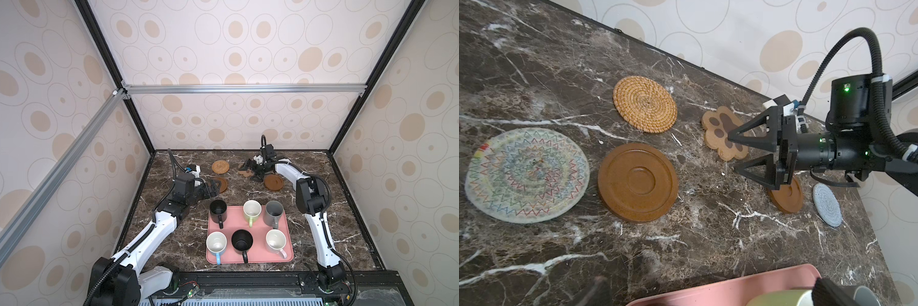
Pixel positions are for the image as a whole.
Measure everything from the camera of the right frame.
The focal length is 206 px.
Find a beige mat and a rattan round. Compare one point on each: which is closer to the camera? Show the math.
Beige mat: at (527, 175), depth: about 22.7 cm
Rattan round: at (644, 104), depth: about 34.5 cm
Comparison: 22.7 < 34.5
Closer: beige mat
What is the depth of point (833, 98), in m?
0.297
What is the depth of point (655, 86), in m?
0.373
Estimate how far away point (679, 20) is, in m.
0.415
